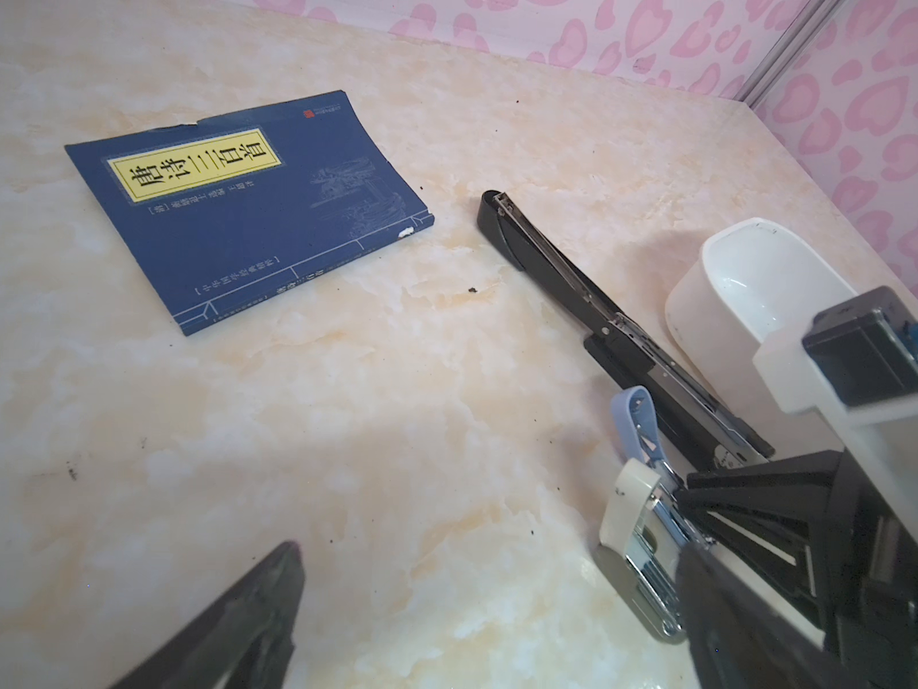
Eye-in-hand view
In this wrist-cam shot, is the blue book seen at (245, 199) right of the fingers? No
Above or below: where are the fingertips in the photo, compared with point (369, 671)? Above
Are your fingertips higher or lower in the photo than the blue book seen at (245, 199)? Lower
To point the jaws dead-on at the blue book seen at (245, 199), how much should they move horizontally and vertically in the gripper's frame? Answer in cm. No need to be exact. 16cm to the left; 5cm up
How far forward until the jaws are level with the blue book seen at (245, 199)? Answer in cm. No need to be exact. About 21cm
